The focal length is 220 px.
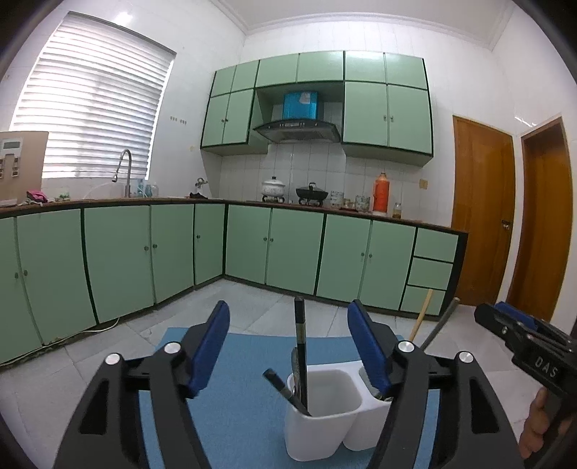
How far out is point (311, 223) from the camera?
5.732 ft

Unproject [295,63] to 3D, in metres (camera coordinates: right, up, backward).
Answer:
(0.063, 1.785, -1.621)

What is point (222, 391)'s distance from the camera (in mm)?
286

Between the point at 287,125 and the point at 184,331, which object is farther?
the point at 287,125

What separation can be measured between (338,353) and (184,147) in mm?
2292

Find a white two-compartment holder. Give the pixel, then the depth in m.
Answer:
(325, 429), 0.154 m

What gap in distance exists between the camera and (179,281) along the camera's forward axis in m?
1.55

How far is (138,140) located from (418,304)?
2715 millimetres

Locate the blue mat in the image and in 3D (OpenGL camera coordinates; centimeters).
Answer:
[234,404], at (-8.1, -23.8, -26.4)

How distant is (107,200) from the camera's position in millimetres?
898

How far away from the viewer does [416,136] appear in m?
1.41

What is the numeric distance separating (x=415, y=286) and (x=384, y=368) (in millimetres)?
1754

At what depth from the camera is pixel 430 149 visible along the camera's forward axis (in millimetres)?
1386

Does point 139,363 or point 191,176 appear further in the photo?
point 191,176

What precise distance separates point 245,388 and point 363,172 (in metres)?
2.12

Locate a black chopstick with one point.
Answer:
[300, 346]

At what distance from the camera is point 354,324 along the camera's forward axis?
105mm

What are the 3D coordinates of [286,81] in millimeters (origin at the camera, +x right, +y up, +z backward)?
(-25, 1572, -1691)

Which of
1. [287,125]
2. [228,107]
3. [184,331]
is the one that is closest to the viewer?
[184,331]

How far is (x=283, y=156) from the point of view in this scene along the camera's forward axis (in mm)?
2279
